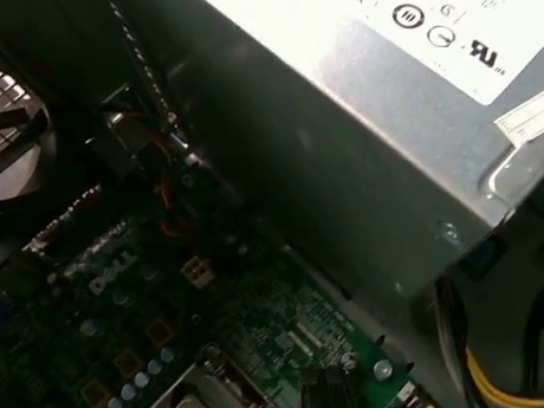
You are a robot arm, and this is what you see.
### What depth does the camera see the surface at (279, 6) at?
101 mm.

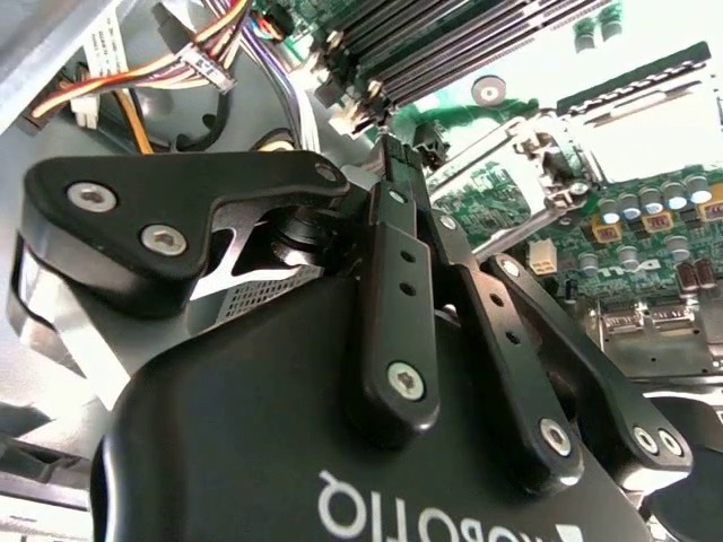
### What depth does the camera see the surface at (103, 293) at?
74 mm.

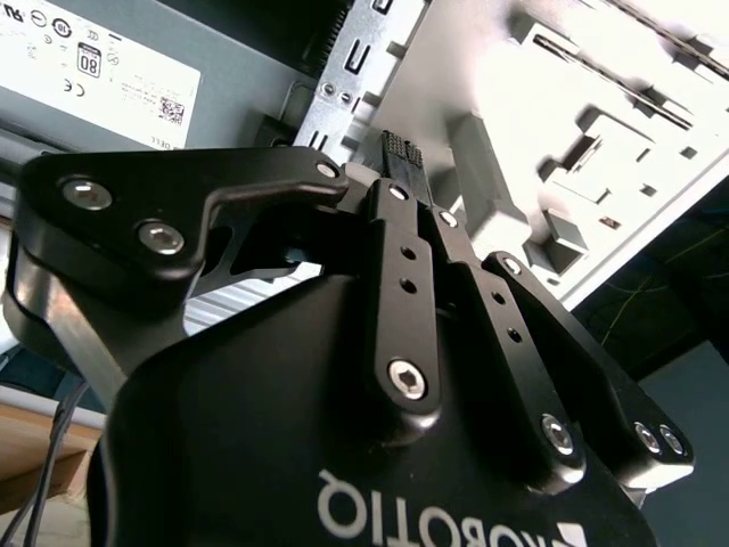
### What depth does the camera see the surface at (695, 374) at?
1635 mm.

